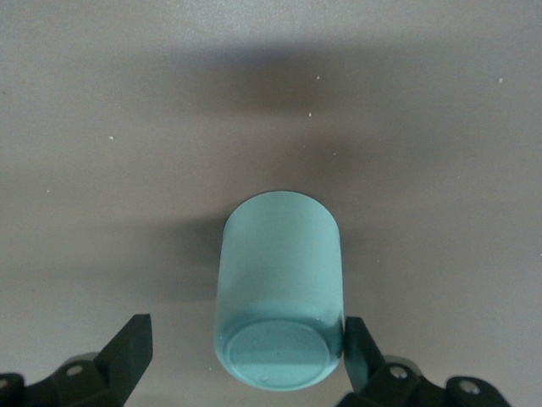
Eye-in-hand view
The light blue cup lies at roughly 131 mm from the camera.
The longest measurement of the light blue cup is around 102 mm.
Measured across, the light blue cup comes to 60 mm.
